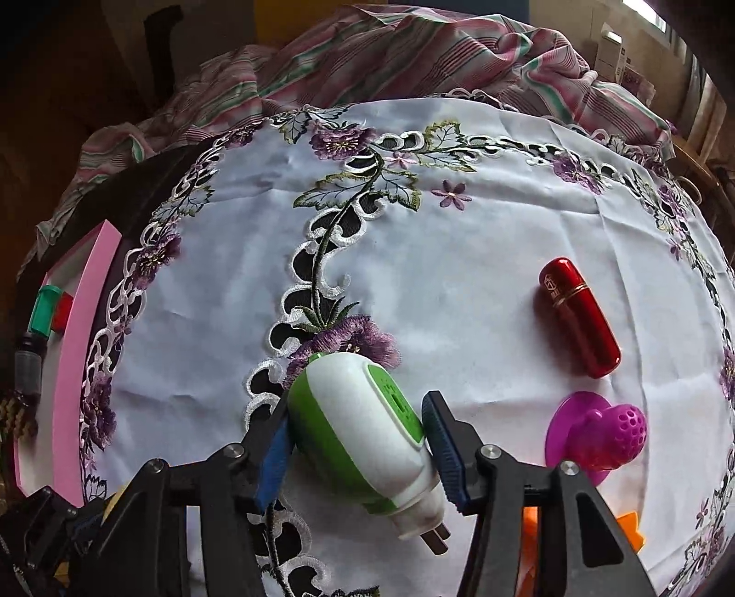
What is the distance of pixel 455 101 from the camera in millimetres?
233

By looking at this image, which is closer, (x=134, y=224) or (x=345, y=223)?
(x=345, y=223)

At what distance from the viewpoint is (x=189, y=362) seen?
150mm

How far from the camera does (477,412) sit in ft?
0.41

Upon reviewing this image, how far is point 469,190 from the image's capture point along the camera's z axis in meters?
0.18

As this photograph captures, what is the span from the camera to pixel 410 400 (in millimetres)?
131

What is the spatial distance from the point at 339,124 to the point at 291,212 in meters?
0.14

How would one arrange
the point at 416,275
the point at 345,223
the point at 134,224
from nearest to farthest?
the point at 416,275, the point at 345,223, the point at 134,224

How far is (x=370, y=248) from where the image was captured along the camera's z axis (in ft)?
0.56

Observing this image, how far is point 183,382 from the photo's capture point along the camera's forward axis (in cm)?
14.4

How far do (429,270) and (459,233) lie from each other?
1.47 inches

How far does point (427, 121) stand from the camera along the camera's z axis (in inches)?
8.90

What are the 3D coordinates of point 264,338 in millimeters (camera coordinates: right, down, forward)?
(-54, 10, 152)

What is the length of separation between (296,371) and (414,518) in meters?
0.09

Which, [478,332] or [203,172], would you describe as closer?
[478,332]

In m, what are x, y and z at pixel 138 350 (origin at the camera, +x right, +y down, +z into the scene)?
(-0.159, 0.021, 0.156)

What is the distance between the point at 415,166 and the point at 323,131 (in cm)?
11.1
